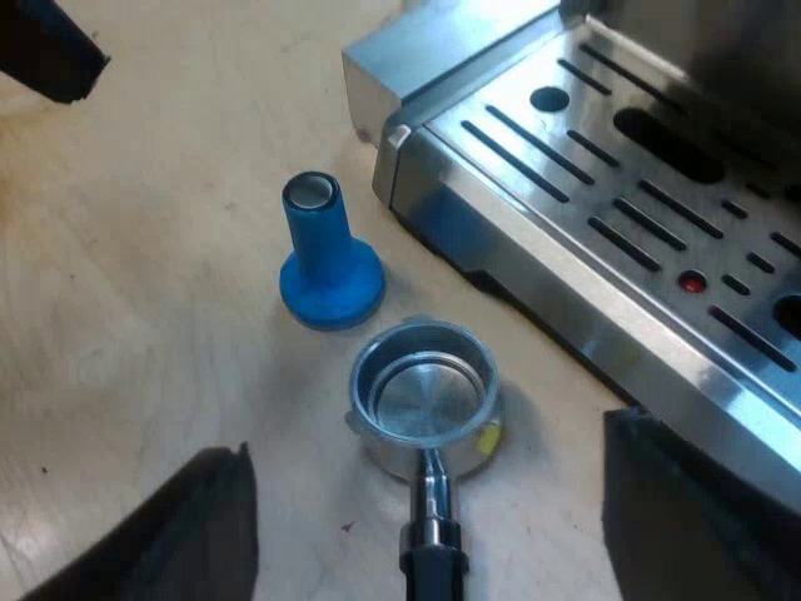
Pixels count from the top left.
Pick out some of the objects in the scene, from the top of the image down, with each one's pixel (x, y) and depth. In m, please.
silver espresso machine: [626, 174], 0.333 m
blue coffee tamper: [332, 278], 0.349 m
metal portafilter: [426, 407], 0.314 m
black plastic part: [433, 574], 0.272 m

